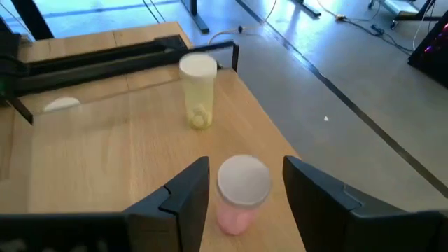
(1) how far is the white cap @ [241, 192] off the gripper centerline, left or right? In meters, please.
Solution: 0.005 left
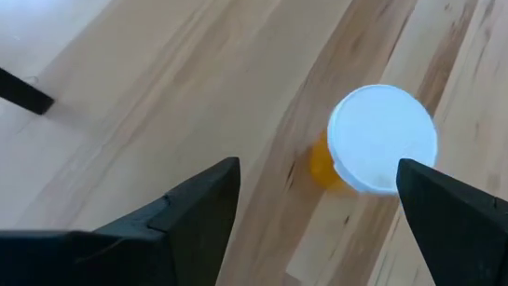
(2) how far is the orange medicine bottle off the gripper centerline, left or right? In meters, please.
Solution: 0.022 right
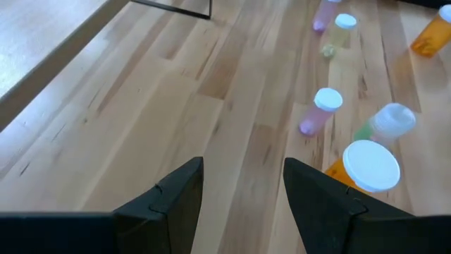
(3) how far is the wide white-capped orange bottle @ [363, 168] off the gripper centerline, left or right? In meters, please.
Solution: 0.102 right
